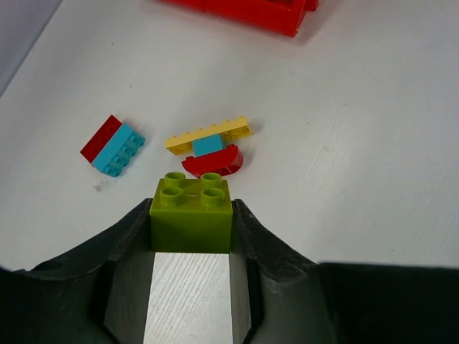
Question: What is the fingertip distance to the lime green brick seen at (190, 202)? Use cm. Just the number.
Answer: 2.4

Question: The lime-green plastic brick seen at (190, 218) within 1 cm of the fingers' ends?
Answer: no

